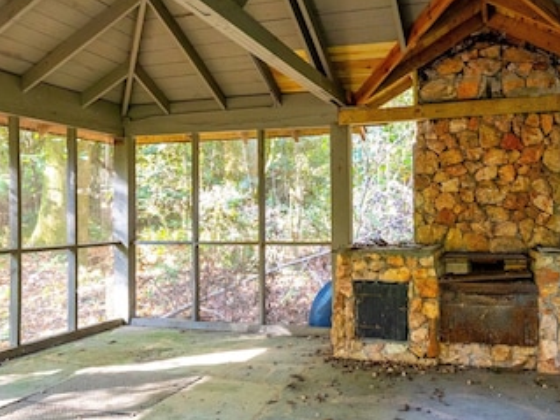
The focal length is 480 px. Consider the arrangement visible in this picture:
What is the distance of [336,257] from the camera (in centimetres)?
576

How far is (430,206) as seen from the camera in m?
5.57

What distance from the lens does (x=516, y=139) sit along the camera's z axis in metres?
5.21

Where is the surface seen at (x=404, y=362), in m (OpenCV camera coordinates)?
(1.33, 1.61, 4.91)

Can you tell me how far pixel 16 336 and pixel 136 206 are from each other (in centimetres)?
231

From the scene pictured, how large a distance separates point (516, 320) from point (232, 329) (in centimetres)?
363

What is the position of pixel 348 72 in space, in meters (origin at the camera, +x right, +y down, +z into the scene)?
(0.87, -1.67, 5.91)

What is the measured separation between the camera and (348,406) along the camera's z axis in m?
3.79

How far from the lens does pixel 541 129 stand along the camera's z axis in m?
5.13

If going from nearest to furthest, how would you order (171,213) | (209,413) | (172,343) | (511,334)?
(209,413) → (511,334) → (172,343) → (171,213)

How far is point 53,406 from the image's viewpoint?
13.3 feet

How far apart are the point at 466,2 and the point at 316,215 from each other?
3515 millimetres

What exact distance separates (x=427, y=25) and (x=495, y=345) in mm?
3268

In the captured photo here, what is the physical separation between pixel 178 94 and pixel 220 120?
2.30 ft

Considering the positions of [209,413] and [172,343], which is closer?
[209,413]

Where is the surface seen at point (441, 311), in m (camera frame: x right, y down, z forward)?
(1.71, 1.07, 4.88)

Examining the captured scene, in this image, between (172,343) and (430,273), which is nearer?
(430,273)

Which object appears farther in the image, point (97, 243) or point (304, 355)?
point (97, 243)

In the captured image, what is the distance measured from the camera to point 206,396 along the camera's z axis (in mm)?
4156

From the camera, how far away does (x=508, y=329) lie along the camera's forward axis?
4635mm

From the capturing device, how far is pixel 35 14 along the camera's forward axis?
513cm

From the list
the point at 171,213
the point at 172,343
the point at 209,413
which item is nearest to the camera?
the point at 209,413

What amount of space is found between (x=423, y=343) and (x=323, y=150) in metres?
3.63
